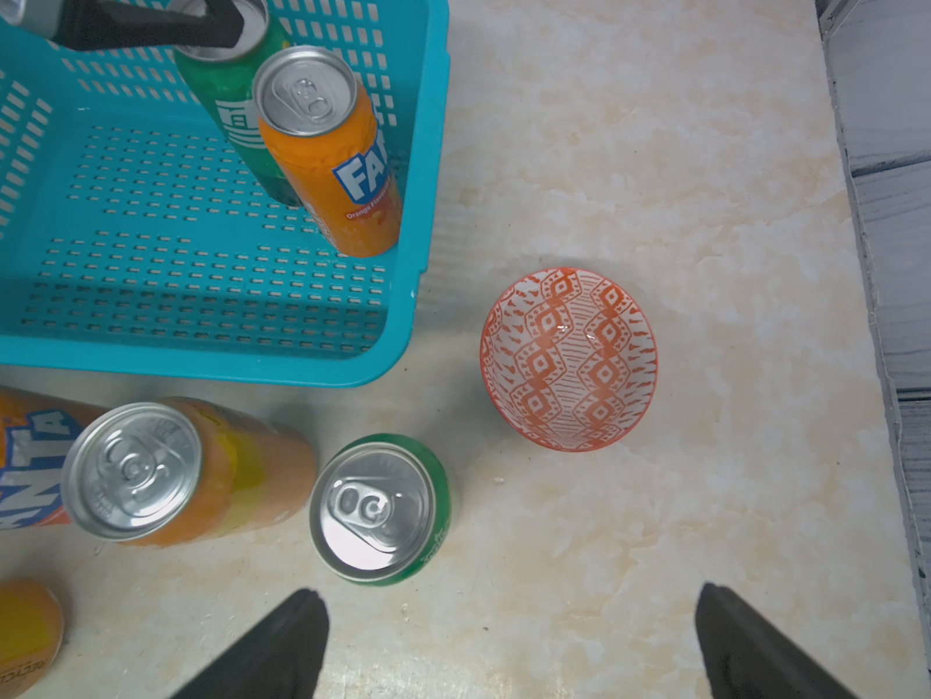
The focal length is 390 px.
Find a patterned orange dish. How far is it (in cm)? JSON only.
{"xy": [569, 348], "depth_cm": 29.6}
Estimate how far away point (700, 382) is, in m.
0.311
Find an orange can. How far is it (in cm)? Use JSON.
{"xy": [317, 122], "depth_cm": 20.4}
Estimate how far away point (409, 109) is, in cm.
30.8
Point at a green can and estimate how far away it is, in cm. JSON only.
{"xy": [383, 493], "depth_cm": 17.2}
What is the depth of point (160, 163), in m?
0.319
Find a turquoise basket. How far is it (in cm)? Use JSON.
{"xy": [139, 263], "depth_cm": 29.7}
